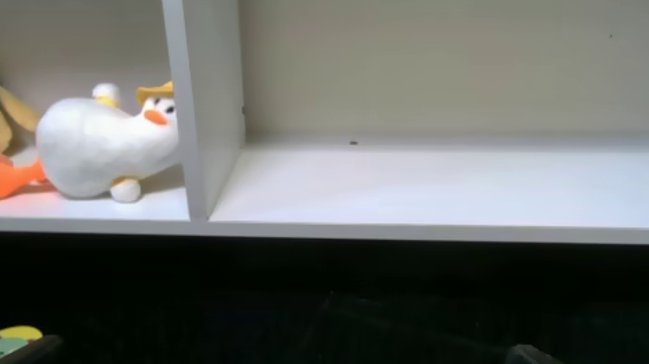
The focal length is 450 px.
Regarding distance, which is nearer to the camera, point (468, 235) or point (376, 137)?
point (468, 235)

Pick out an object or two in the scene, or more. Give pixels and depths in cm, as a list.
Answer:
- white duck (109, 144): 32.4 cm

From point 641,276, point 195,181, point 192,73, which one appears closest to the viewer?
point 192,73

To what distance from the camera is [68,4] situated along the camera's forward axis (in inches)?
16.44

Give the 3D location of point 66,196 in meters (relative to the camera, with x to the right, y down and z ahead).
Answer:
(-0.205, 0.011, 0.342)

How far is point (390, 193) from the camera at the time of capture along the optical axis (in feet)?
1.160

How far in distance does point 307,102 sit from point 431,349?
269 millimetres

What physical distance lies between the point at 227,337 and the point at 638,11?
1.517ft

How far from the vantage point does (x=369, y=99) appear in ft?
1.552

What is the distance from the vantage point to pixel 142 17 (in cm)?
42.3

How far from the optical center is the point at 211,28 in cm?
33.0

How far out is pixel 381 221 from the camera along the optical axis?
310mm

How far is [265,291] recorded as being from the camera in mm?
381

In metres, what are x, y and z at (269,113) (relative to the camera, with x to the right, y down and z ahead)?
(-0.058, -0.072, 0.479)

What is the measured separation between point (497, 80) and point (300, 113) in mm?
198

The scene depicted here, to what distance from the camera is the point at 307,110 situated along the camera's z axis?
0.477 meters

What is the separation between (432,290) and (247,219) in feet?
0.580

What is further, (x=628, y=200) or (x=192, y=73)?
(x=628, y=200)
